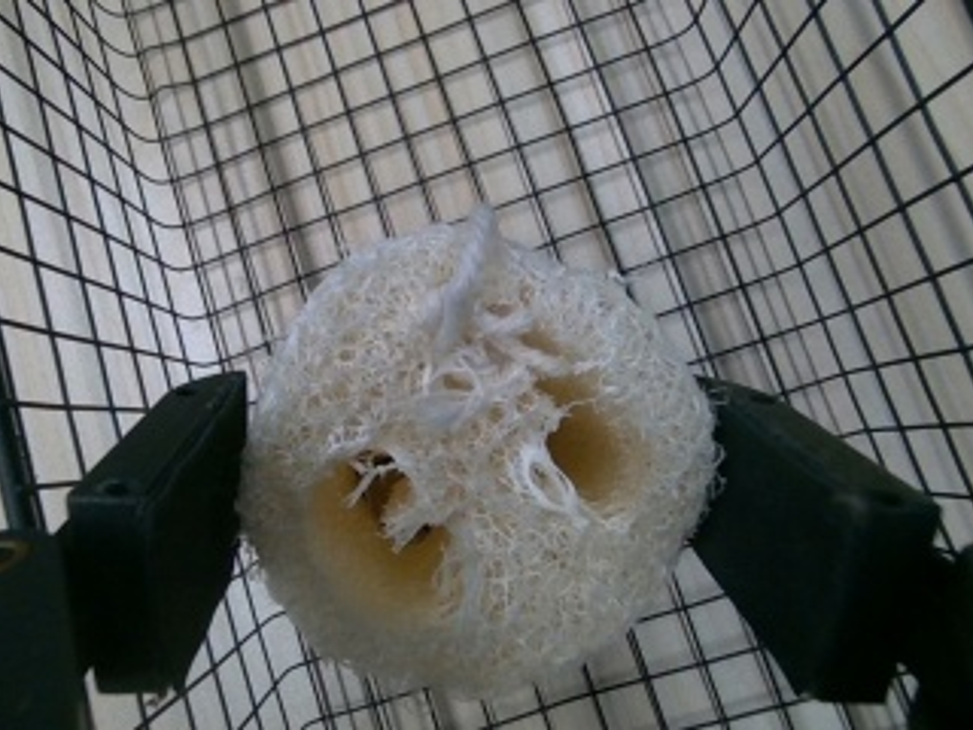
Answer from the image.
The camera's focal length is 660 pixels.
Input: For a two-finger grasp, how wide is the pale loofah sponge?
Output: Somewhere near 4.9 cm.
